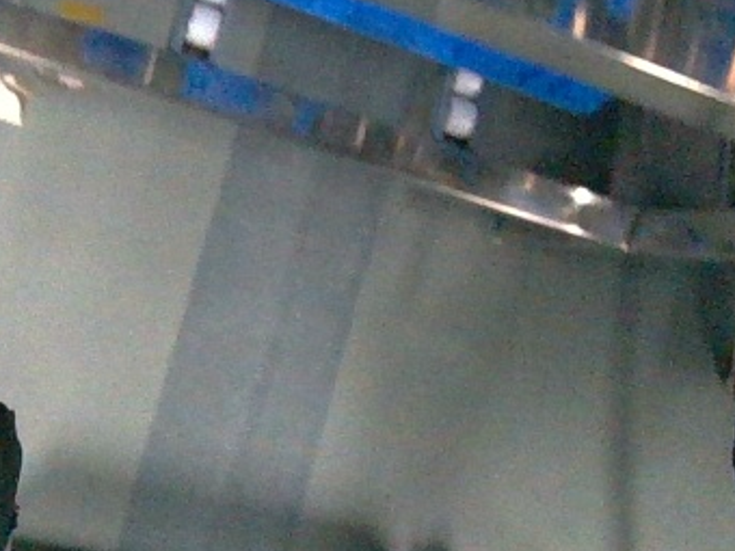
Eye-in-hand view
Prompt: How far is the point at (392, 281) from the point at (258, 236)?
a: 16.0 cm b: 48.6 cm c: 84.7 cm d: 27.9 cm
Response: a

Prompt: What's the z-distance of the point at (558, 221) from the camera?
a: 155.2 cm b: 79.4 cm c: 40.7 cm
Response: b

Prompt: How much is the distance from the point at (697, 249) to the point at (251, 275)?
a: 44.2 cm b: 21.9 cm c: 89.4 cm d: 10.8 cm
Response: a

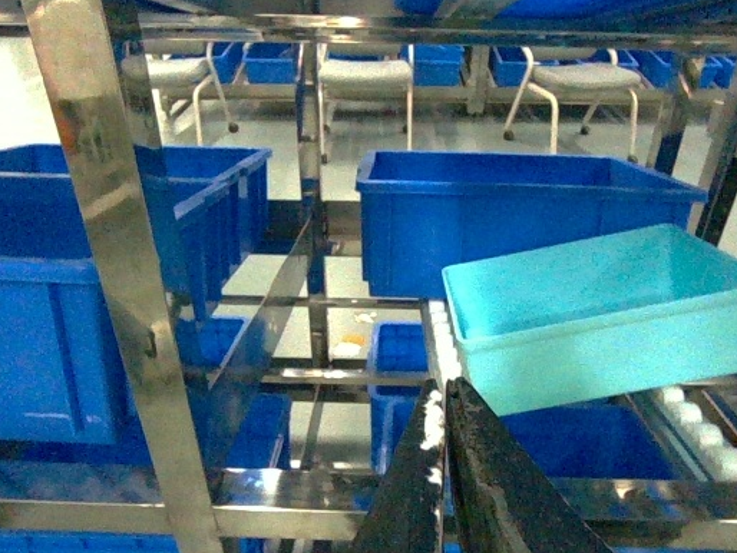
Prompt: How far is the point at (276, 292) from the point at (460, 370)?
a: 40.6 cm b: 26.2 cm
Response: b

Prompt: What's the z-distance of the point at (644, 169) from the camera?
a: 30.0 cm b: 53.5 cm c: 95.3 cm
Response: c

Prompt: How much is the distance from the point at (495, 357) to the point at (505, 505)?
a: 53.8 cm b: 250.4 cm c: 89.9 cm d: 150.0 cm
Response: a

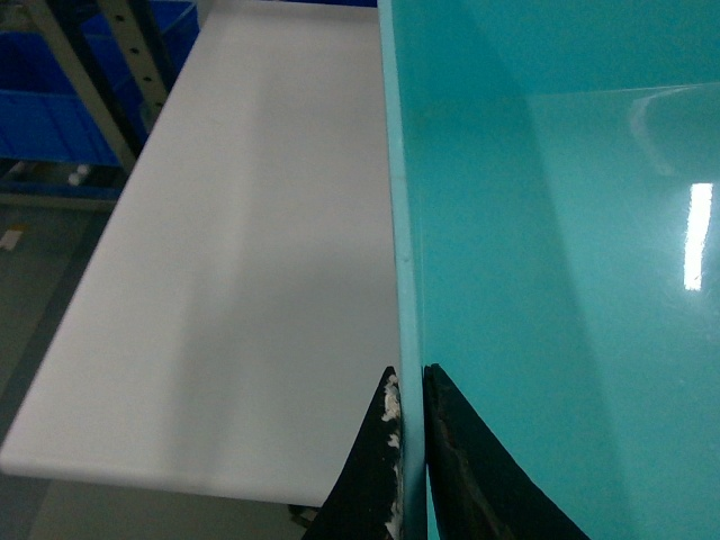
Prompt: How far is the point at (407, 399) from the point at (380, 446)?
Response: 1.1 cm

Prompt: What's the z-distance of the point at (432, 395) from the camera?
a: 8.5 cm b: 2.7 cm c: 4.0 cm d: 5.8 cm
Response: a

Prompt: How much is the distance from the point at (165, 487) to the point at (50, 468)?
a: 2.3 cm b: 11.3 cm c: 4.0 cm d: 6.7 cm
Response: d

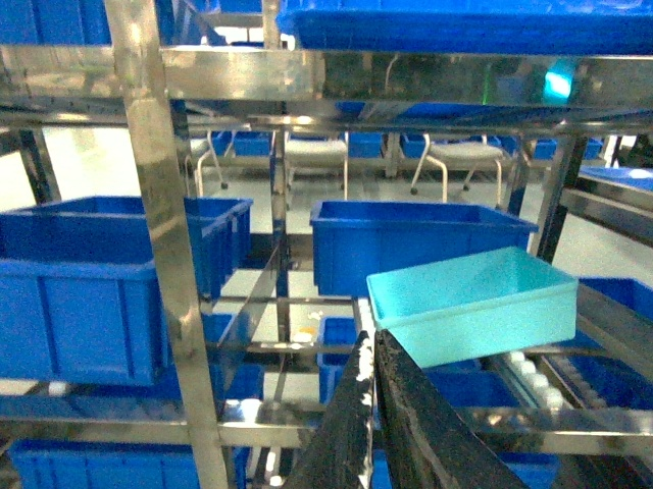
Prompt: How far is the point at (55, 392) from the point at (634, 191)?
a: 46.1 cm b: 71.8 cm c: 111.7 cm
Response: c

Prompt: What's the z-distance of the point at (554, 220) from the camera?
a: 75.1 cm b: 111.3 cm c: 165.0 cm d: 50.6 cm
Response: b

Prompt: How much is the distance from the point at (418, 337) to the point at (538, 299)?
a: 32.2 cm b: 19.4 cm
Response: b

